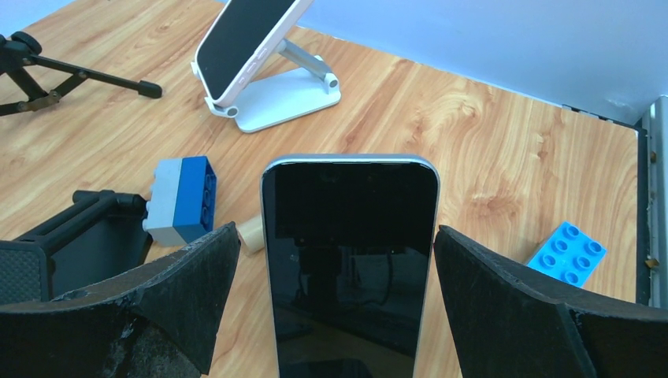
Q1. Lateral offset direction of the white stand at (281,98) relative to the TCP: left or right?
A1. Left.

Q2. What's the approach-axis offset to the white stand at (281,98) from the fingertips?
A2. 21.5 cm.

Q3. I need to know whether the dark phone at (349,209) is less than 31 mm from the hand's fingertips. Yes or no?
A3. Yes.

